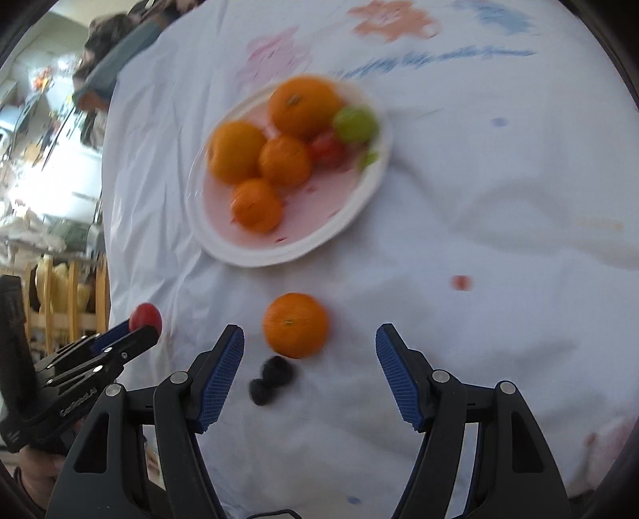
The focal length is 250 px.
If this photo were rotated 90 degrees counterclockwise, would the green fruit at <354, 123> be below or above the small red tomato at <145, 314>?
above

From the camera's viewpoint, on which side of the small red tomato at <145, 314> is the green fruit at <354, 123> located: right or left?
right

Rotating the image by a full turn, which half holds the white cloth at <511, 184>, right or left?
right

